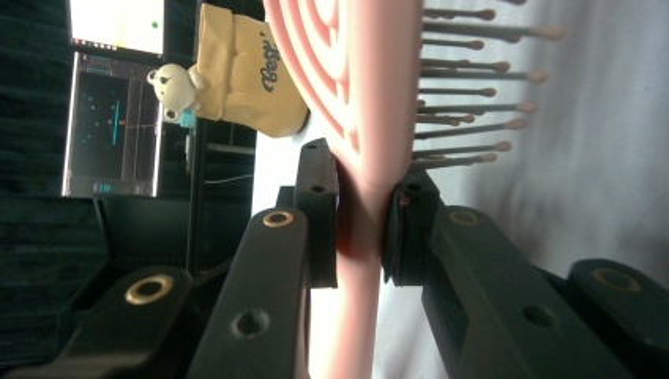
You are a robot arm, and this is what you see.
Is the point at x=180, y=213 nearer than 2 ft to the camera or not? nope
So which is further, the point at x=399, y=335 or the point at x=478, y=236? point at x=399, y=335
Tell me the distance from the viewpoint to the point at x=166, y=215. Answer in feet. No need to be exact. 5
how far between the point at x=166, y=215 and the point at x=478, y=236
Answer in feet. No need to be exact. 6
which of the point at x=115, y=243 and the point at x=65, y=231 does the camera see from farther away point at x=65, y=231
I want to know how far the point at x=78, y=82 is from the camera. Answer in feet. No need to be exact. 5
